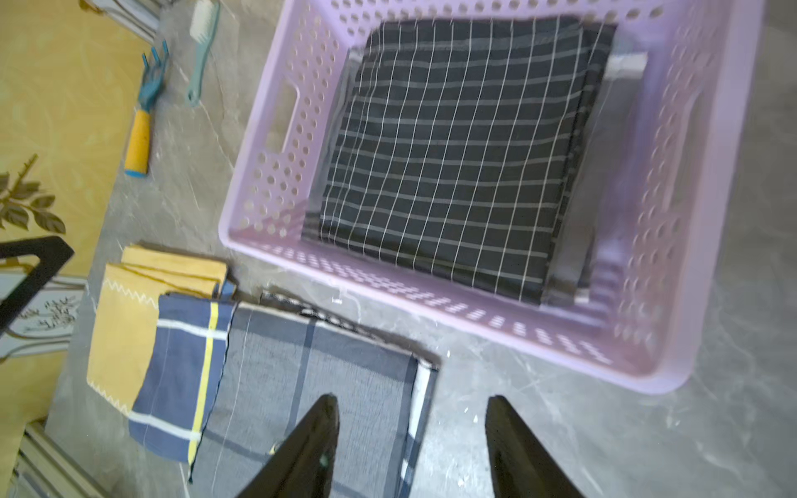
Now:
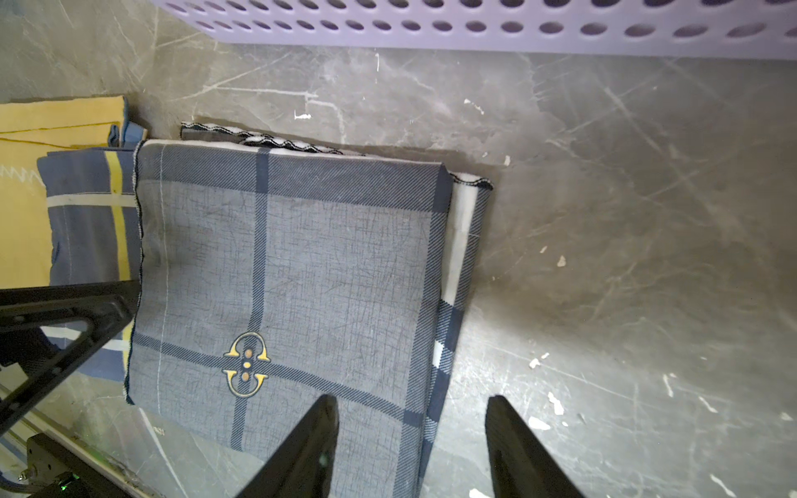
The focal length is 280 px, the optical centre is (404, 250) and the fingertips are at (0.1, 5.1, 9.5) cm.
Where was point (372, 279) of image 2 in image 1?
[368, 413]
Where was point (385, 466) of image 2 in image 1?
out of view
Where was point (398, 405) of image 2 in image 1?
out of view
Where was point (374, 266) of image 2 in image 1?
[370, 406]
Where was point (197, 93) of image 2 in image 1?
[273, 271]
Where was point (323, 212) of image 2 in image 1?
[343, 367]
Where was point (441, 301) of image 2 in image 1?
[407, 434]
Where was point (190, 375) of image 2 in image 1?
[240, 465]
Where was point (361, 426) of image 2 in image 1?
out of view
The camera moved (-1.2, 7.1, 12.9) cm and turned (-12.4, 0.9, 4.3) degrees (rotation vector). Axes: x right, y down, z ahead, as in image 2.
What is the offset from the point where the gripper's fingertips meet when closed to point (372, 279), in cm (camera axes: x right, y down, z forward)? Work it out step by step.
Match in image 1: (368, 413)
Lens distortion: small, but non-square pixels can throw off triangulation
Depth by eye ~ 15.3 cm
Right of the camera = (x - centre x) * depth / focal length = (372 - 404) * 15.3 / 280 = -1.7 cm
Down from the camera = (y - centre y) * depth / focal length = (279 - 250) * 15.3 / 280 = 1.6 cm
From the fingertips = (right, down, depth) - fingertips = (-1.7, 1.6, 15.3) - (0.1, 5.1, 9.5) = (-1.8, -3.5, 5.8) cm
Would closing now pinch that exact spot? no
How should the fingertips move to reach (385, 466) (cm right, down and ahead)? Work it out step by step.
Match in image 1: out of view, so can't triangulate
Depth by eye ~ 16.1 cm
Right of the camera ~ -1.1 cm
Down from the camera ~ 11.6 cm
From the fingertips = (right, down, depth) - fingertips = (-1.1, 11.6, 16.1) - (0.1, 5.1, 9.5) = (-1.2, 6.5, 6.6) cm
Would closing now pinch that exact spot? no
